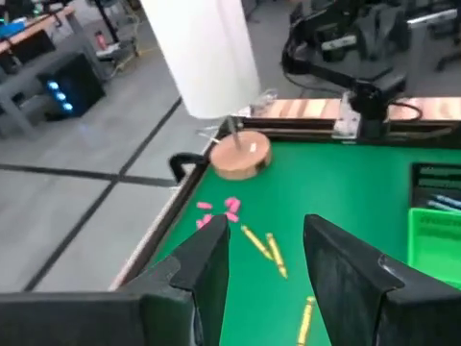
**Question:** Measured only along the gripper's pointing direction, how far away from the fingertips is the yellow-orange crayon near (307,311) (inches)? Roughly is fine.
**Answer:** 10 in forward.

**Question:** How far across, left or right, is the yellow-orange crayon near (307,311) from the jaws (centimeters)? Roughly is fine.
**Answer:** I'd say 9 cm right.

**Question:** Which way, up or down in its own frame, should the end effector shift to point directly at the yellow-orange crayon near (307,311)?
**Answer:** It's down in the gripper's frame.

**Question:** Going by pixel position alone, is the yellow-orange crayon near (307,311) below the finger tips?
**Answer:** Yes.

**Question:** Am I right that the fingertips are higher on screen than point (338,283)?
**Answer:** Yes.

